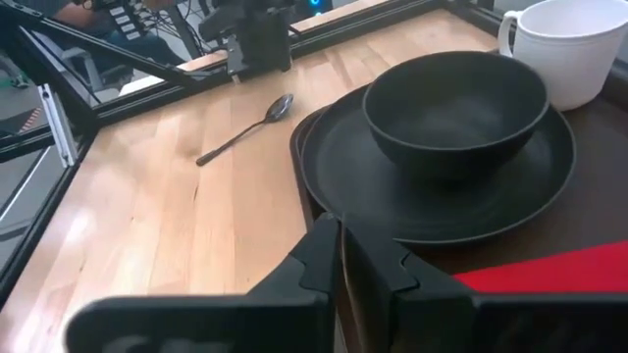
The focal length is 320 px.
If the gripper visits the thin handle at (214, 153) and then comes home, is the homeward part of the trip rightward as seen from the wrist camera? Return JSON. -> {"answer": "yes"}
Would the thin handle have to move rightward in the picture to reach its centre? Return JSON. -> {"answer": "yes"}
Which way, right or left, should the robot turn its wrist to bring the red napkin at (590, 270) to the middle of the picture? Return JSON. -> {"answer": "right"}
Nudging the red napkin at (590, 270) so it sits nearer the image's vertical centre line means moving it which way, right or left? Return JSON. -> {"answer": "left"}
